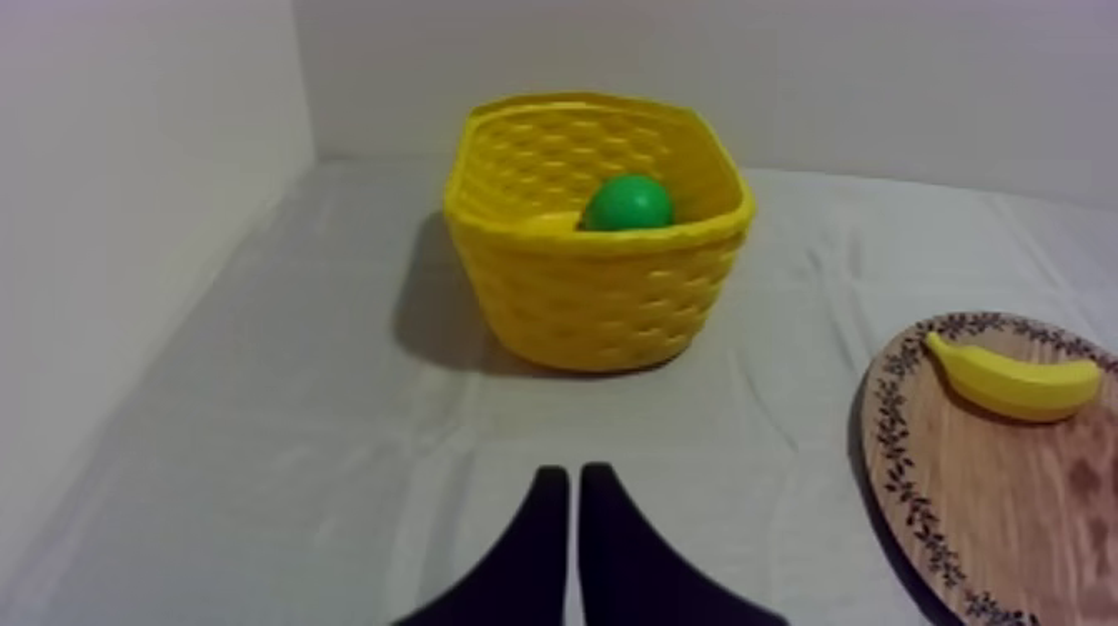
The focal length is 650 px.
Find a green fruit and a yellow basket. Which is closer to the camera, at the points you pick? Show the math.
Green fruit: at (631, 203), depth: about 47.8 cm
Yellow basket: at (596, 298), depth: about 34.4 cm
Depths: 34.4 < 47.8
Closer to the camera: yellow basket
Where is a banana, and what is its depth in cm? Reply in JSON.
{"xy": [1033, 392], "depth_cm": 32.5}
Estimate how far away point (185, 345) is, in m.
0.437
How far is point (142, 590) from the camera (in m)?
0.266
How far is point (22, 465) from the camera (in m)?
0.279
